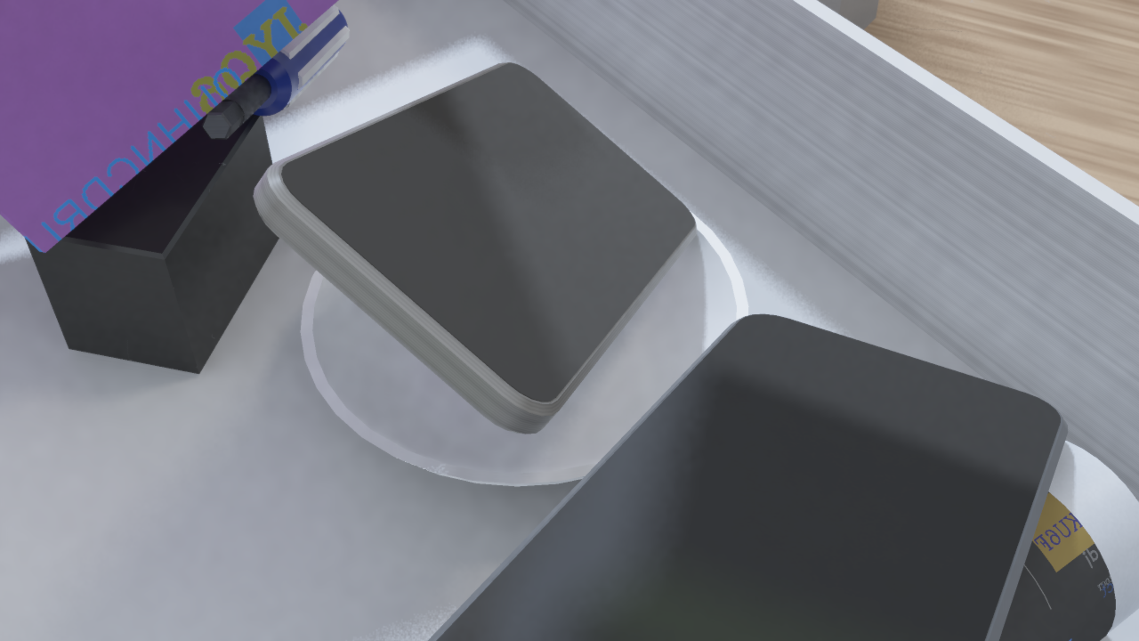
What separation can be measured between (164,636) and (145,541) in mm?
28

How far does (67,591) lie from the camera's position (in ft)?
1.053

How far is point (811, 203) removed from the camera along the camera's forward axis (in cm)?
39.3

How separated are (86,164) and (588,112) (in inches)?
6.83

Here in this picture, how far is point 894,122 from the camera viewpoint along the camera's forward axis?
0.349 metres

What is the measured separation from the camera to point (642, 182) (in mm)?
364

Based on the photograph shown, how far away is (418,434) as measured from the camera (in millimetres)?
342

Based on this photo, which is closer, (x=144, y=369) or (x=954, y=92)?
(x=954, y=92)

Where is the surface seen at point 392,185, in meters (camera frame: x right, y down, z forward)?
(-0.035, -0.027, 0.272)

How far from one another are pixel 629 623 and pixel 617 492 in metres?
0.036

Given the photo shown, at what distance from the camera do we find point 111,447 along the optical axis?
351mm

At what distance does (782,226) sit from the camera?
0.406 meters

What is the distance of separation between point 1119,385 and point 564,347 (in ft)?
0.468

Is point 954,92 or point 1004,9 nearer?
point 954,92

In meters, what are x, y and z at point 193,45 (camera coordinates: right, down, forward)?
(-0.089, -0.065, 0.325)

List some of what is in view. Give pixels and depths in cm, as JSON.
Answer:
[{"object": "block", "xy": [165, 254], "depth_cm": 33.7}]

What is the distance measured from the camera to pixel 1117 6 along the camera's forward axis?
490 millimetres

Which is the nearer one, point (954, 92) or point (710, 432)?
point (710, 432)
